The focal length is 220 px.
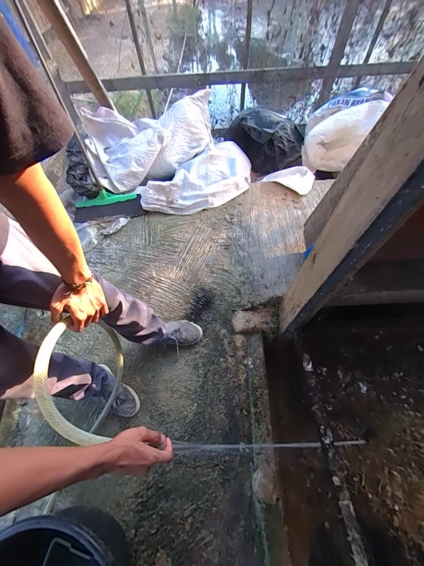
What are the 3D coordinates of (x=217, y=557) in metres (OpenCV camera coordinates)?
(0.018, 0.973, 0.776)

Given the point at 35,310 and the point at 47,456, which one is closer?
the point at 47,456

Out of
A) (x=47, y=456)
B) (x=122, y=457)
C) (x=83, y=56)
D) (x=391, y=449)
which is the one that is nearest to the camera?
(x=47, y=456)

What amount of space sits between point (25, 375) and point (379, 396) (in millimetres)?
1387

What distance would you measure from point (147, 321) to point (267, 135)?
126.2 cm

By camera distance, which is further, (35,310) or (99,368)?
(35,310)

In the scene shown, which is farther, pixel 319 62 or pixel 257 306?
pixel 319 62

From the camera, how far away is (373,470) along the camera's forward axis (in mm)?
934

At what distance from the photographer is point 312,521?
88.0 cm

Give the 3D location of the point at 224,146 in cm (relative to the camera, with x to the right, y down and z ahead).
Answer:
(7.5, -83.5, 134.0)

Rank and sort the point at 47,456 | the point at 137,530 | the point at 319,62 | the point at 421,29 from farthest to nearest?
the point at 319,62, the point at 421,29, the point at 137,530, the point at 47,456

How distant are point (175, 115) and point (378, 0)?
4.325 ft

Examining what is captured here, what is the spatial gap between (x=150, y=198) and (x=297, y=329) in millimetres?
991

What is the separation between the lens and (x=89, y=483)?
0.887 metres

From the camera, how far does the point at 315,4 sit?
149.9cm

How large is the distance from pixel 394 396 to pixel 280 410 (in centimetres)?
54.2

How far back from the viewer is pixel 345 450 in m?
0.944

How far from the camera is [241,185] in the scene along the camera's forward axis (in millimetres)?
1198

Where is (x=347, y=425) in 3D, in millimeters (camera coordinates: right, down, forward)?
(621, 651, 1000)

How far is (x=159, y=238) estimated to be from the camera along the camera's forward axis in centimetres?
116.2

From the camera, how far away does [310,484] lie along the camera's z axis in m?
0.919

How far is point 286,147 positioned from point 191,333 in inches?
47.47

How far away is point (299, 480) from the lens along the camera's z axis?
929mm
